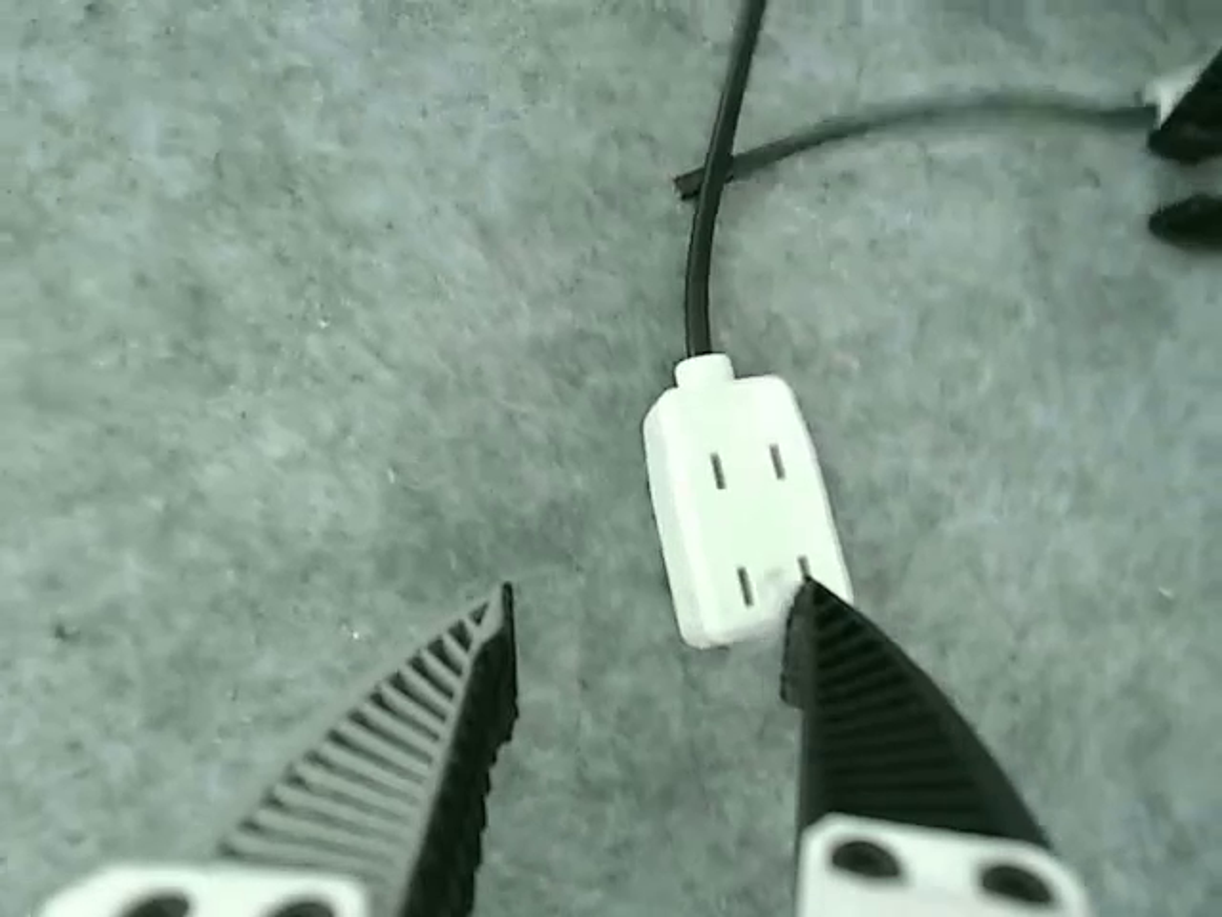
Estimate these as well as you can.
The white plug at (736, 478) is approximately three centimetres in width.
